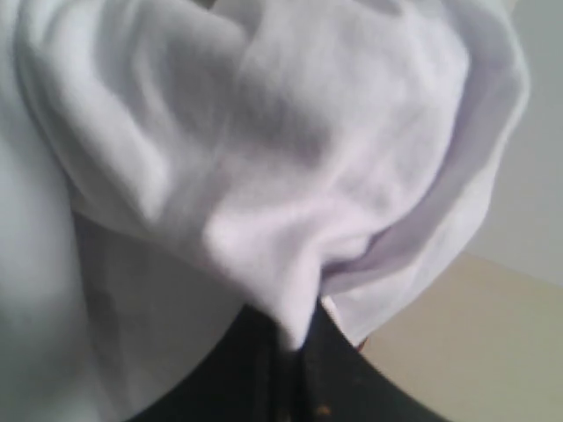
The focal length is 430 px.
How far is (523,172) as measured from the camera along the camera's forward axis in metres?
0.474

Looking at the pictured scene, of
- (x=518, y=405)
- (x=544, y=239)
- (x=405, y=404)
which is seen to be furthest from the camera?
(x=544, y=239)

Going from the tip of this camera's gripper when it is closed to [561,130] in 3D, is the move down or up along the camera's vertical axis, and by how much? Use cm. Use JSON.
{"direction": "up", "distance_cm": 9.5}

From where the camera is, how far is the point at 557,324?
19.62 inches

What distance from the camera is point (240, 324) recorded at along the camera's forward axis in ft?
0.299

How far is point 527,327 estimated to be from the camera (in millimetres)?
492

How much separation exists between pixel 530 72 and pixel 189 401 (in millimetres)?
456

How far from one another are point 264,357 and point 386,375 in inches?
15.69

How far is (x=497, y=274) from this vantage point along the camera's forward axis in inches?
21.80

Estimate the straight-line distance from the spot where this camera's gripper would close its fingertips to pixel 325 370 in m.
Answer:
0.046

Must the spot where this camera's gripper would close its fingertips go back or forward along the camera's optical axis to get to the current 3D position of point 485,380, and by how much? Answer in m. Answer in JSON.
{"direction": "forward", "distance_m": 0.316}

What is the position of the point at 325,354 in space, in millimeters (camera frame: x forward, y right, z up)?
(81, 8, -30)

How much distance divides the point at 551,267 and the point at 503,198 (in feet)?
0.369

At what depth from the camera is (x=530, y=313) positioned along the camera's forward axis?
509 mm

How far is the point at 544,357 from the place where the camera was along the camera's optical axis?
1.519 ft

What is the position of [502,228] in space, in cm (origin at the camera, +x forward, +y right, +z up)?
(52.4, 26.7, -4.1)

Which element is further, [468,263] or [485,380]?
[468,263]

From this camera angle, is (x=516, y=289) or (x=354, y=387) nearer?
(x=354, y=387)

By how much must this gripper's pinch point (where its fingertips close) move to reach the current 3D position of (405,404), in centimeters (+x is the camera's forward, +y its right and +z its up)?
(-5.5, 1.9, 0.1)

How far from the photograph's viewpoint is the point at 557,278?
532 millimetres

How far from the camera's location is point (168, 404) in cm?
6.4

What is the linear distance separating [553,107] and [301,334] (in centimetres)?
44.1

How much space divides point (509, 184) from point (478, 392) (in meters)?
0.223

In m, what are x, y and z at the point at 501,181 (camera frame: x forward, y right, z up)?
(0.490, 0.249, 0.014)

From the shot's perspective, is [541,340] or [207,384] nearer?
[207,384]

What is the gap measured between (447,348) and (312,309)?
425 mm

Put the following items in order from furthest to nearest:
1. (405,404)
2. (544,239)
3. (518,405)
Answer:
(544,239) → (518,405) → (405,404)
